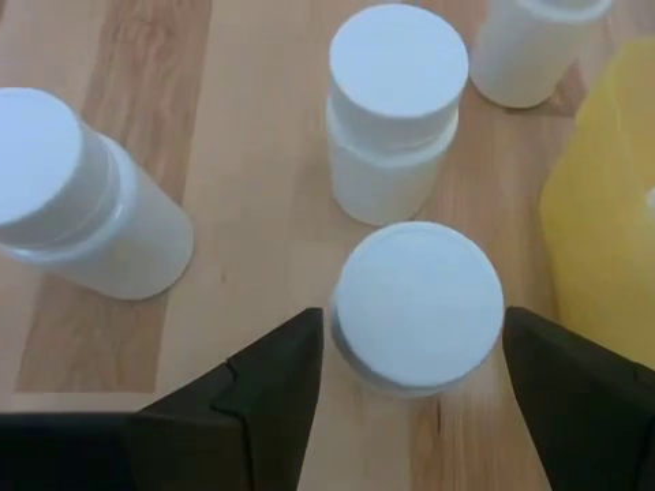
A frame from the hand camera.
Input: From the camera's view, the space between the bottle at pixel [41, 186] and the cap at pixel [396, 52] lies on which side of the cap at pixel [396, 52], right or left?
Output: Left
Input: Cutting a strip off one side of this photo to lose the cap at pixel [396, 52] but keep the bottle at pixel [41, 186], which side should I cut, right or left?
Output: Right
